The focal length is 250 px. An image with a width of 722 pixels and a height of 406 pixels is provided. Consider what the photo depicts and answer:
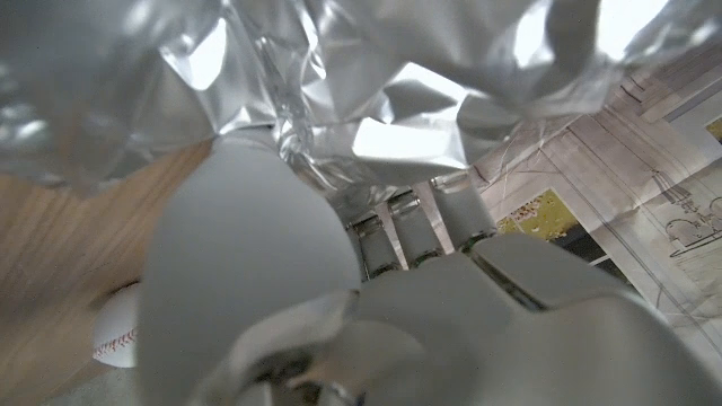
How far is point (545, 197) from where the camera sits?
44.3 centimetres

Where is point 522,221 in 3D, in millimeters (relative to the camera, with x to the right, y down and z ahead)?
(309, 20, 463)

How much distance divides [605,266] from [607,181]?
0.412 ft

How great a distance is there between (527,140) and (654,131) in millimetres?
161

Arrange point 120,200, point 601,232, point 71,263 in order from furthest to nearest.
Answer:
point 601,232
point 71,263
point 120,200

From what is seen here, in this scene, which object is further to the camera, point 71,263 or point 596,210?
point 596,210

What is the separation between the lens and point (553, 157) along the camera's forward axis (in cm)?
43.8

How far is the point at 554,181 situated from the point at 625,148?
0.324ft

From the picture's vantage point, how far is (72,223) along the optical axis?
0.416 feet

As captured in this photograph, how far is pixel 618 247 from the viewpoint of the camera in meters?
0.391

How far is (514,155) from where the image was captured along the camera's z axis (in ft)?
1.526

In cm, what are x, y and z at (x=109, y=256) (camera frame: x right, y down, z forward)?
(-16.6, 2.9, 17.0)

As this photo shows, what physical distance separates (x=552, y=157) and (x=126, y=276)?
0.597 metres

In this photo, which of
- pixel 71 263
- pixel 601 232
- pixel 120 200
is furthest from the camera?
pixel 601 232

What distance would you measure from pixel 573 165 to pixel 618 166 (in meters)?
0.055

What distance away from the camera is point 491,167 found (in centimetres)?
48.4

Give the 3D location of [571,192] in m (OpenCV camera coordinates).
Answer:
(0.364, -0.027, 0.424)

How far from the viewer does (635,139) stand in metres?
0.390

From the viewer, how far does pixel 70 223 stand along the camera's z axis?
0.413 ft

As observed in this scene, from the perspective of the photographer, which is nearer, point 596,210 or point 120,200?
point 120,200

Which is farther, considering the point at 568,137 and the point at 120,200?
the point at 568,137

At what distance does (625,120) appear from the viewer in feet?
1.310

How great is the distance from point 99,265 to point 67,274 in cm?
1.5
